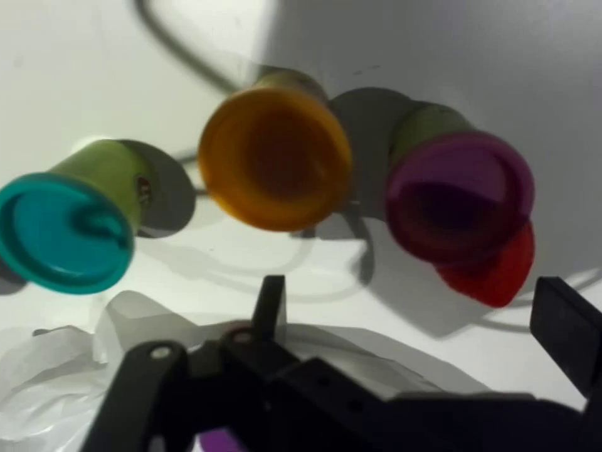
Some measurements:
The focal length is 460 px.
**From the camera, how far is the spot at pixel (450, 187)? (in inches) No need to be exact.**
Maybe 6 in.

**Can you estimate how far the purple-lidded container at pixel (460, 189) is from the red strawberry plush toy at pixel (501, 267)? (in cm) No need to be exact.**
4 cm

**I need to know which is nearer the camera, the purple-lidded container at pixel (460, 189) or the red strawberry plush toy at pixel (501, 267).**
Pretty sure it's the purple-lidded container.

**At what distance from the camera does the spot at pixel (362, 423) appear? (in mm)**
The spot at pixel (362, 423) sits about 79 mm away.

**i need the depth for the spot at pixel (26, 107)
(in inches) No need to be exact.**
Around 8 in.

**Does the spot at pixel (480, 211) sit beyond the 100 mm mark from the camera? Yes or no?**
yes

